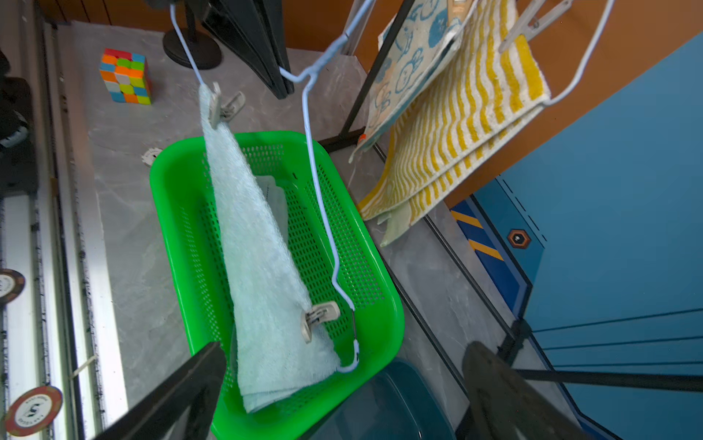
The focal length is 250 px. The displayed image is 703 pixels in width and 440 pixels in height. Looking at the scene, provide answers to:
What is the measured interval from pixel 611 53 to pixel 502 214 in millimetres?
306

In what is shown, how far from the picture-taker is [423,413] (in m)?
0.381

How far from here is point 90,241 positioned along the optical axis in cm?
34.0

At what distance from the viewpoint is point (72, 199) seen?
353 millimetres

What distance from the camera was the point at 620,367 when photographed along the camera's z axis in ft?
1.536

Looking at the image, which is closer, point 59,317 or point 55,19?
point 59,317

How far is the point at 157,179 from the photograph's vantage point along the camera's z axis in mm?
311

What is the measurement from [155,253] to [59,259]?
0.105 meters

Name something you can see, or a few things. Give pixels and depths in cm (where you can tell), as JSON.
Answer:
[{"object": "green basket", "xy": [392, 305], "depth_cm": 36.8}, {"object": "pale towel", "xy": [262, 274]}]

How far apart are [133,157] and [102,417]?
33.7cm

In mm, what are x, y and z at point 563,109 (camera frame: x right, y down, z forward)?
(403, -180, 451)

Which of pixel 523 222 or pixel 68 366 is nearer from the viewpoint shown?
pixel 68 366

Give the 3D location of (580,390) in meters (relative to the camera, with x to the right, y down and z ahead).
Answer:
(0.508, 0.352, 0.529)

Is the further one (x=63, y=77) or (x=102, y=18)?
(x=102, y=18)

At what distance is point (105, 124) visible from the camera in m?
0.414

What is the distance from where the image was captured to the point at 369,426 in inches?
14.45

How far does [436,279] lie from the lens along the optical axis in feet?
1.810

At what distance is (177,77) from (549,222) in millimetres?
819
